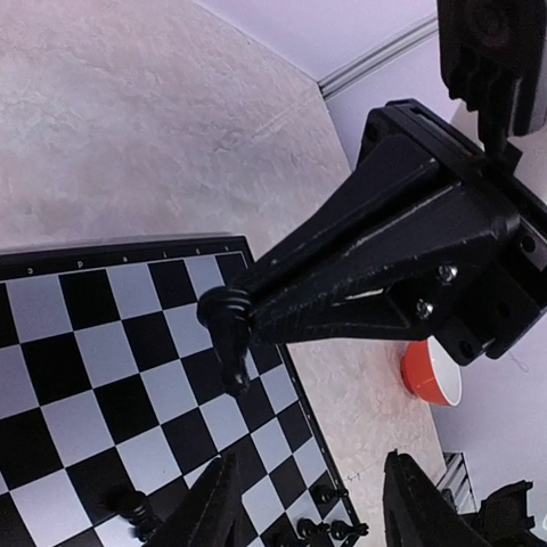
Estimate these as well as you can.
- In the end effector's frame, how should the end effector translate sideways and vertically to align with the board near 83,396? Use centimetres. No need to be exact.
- Left by 11 cm; down by 5 cm.
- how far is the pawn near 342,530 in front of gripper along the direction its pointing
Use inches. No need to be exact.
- 4 in.
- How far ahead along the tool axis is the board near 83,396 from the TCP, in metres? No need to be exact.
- 0.07 m.
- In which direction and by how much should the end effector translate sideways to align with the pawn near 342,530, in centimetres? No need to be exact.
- Right by 3 cm.
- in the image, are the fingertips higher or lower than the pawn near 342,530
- Higher.
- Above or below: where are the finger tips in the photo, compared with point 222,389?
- Below.
